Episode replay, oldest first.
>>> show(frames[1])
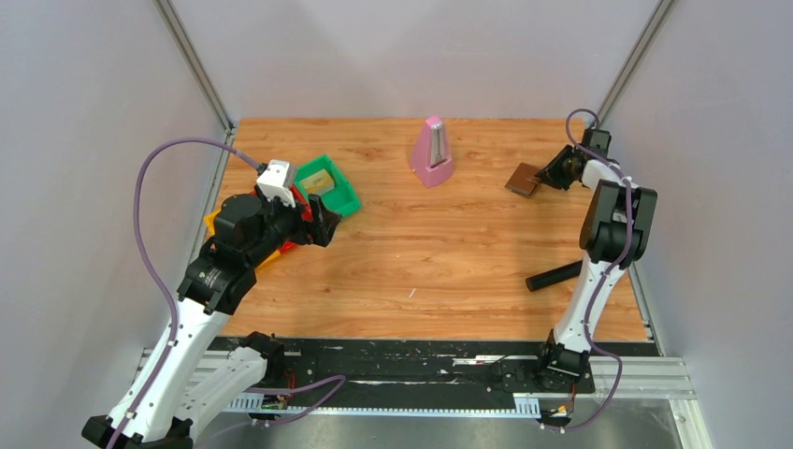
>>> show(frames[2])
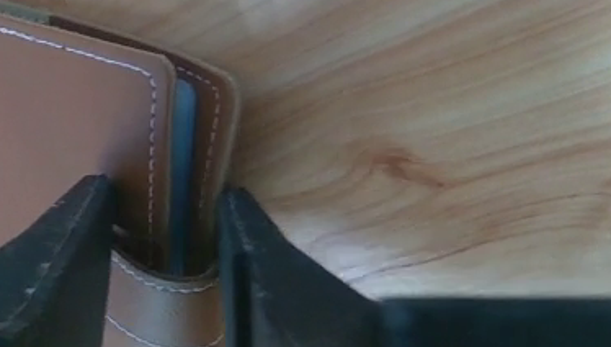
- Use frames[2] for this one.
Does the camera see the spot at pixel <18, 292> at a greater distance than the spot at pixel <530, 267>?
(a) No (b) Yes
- (a)
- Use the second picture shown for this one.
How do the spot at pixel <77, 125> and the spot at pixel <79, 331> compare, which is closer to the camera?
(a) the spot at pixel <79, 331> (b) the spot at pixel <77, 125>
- (a)
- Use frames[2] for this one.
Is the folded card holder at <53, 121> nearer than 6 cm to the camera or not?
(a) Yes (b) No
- (b)
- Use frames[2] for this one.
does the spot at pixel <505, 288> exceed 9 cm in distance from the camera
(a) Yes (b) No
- (a)
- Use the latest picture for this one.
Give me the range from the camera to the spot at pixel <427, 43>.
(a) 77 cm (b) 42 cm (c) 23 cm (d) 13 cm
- (d)
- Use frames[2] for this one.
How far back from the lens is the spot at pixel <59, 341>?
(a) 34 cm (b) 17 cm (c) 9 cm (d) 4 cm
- (c)
